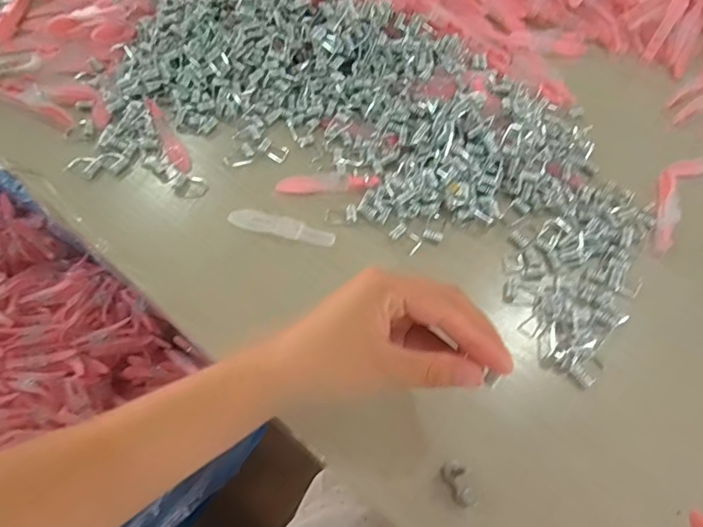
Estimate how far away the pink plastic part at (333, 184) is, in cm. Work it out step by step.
Edges: (275, 187), (379, 180)
Actual size ≈ 8.1 cm
Apparent size = √((379 − 275)² + (187 − 180)²) = 104 px
Focal length ≈ 510 px
Distance from the camera = focal length × actual size / apparent size = 510 × 8.1 / 104 = 39.7 cm
